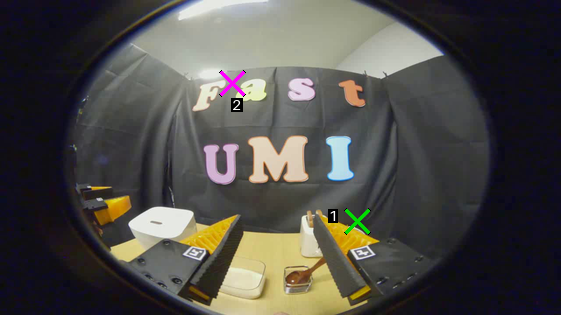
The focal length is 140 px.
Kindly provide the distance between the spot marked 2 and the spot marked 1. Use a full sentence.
The distance from the spot marked 2 to the spot marked 1 is 1.511 m.

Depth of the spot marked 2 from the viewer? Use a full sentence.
The photo places the spot marked 2 at a depth of 0.975 m.

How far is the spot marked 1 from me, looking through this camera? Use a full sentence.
The spot marked 1 is at a depth of 0.748 m.

